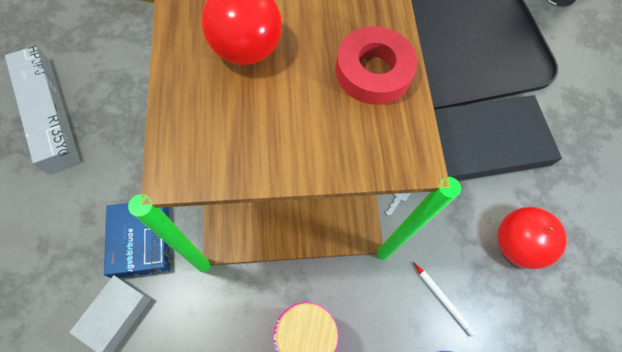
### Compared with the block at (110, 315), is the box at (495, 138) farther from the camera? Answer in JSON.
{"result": true}

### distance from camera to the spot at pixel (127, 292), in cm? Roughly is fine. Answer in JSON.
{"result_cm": 52}

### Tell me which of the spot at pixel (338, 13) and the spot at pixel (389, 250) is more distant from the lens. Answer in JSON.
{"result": "spot at pixel (389, 250)"}

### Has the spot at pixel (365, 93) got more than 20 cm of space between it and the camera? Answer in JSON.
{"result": true}

